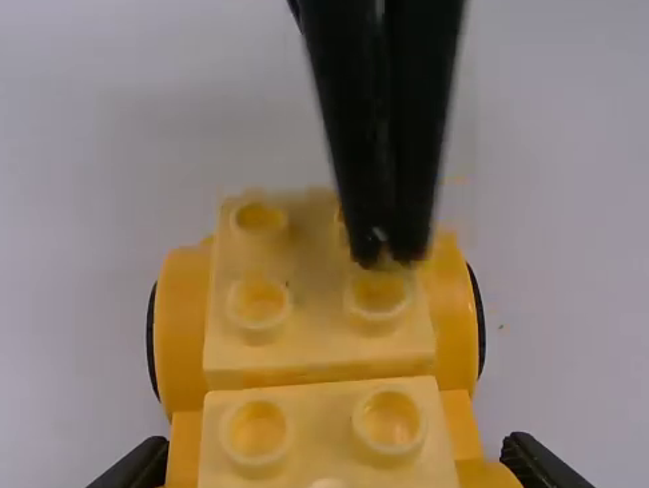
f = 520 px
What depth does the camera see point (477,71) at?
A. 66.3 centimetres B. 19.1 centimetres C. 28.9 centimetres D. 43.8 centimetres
B
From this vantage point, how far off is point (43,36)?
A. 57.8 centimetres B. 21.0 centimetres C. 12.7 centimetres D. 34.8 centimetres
B
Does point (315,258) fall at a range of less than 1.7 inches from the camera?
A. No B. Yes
A
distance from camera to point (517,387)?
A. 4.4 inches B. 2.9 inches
A
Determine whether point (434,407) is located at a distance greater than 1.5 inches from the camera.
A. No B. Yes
B
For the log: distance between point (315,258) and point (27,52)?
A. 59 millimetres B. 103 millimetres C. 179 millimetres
C
